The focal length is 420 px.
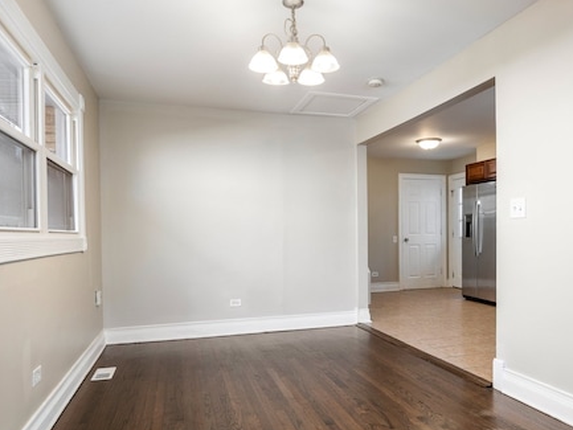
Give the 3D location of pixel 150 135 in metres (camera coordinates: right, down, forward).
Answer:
(-1.43, -0.83, 4.74)

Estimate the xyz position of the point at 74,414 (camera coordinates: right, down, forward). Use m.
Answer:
(-1.31, 1.25, 2.72)

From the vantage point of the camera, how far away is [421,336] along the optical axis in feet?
14.4

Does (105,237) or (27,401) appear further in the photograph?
(105,237)

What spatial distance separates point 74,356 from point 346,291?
3011mm

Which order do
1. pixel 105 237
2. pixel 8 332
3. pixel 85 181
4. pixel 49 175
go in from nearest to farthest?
1. pixel 8 332
2. pixel 49 175
3. pixel 85 181
4. pixel 105 237

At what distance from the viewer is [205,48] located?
11.0ft

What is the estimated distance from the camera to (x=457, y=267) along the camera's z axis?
8119 millimetres

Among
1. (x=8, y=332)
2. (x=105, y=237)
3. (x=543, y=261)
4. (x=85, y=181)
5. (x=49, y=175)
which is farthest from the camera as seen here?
(x=105, y=237)

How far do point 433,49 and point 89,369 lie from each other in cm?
379

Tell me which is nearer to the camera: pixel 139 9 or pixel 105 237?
pixel 139 9

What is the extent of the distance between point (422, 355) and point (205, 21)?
3.19 m

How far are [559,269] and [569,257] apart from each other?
0.10m

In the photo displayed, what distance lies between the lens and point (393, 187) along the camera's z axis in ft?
26.5

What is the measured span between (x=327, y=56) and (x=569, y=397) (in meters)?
2.51

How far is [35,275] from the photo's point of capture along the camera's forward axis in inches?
95.4

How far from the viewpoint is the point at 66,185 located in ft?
11.4

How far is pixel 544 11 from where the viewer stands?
8.37 feet

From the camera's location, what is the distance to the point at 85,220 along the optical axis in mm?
3800

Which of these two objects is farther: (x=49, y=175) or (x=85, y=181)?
(x=85, y=181)

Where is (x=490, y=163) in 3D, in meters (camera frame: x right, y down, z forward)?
(3.17, -0.80, 6.39)

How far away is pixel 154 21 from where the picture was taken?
298 cm

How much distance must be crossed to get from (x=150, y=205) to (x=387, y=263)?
4830 millimetres
